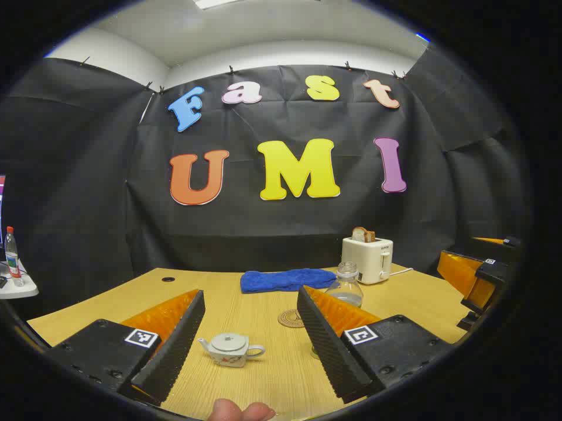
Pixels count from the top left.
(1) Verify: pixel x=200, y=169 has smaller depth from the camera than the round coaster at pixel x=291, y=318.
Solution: No.
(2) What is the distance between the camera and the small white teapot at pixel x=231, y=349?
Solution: 18.1 centimetres.
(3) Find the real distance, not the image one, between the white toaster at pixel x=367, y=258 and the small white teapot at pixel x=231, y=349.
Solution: 47.4 centimetres.
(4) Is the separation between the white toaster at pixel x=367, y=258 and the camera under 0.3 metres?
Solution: No.
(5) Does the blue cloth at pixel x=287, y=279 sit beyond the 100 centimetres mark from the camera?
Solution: No.
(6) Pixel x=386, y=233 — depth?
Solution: 74.3 centimetres.
